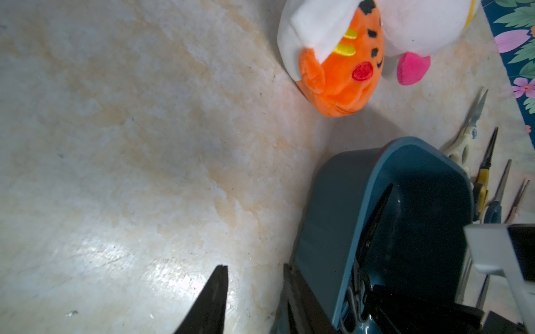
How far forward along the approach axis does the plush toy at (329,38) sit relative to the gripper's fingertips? 7.1 centimeters
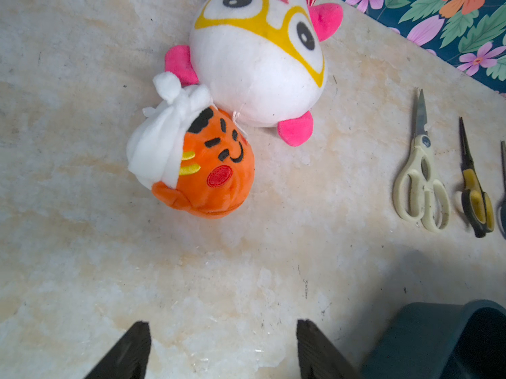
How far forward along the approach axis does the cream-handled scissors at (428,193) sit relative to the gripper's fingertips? 19.7 centimeters
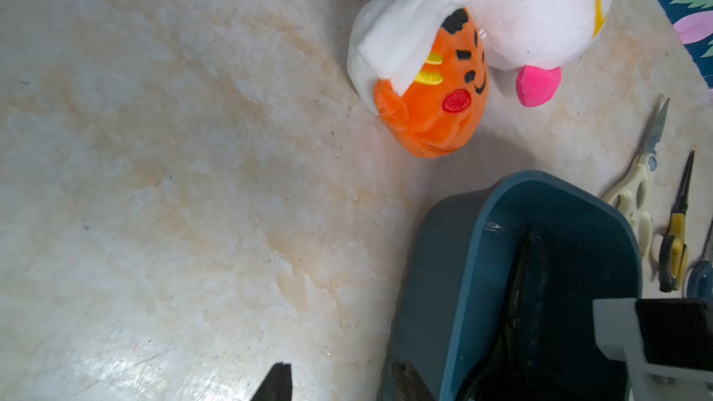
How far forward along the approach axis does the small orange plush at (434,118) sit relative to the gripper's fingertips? 9.7 centimeters
